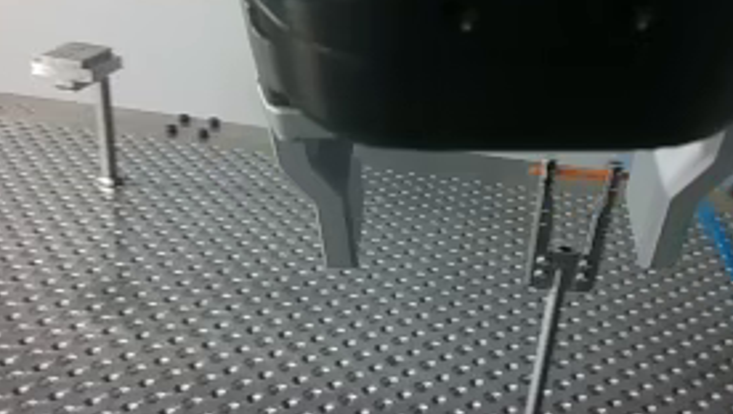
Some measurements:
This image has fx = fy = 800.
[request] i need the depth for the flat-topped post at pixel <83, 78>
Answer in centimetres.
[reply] ~58.6 centimetres
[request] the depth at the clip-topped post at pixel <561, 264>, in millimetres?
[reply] ~359 millimetres
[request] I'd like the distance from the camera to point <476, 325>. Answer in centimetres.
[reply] ~51.7 centimetres
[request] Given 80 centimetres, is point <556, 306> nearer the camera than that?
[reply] Yep
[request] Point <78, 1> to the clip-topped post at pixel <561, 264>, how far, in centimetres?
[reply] ~110.1 centimetres
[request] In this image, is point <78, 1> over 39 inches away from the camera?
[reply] Yep
